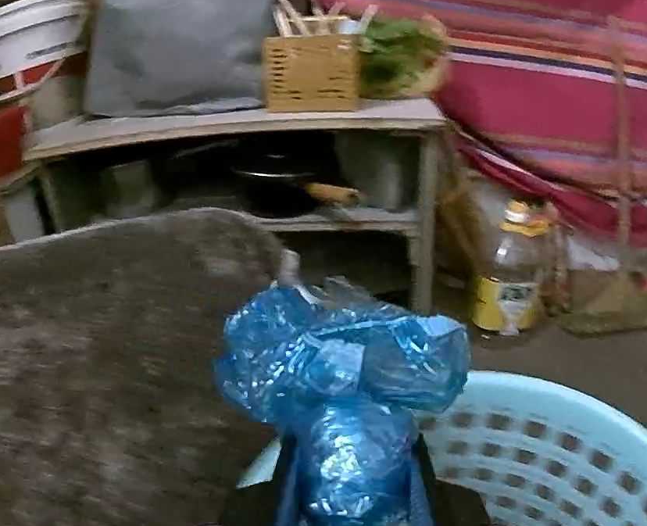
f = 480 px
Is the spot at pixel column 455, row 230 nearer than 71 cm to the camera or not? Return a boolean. false
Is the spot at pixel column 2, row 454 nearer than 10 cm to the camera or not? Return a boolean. false
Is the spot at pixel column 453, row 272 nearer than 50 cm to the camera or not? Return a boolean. false
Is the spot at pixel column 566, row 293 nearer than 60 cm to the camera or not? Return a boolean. false
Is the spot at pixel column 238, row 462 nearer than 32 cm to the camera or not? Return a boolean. true
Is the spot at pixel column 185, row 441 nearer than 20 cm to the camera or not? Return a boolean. false
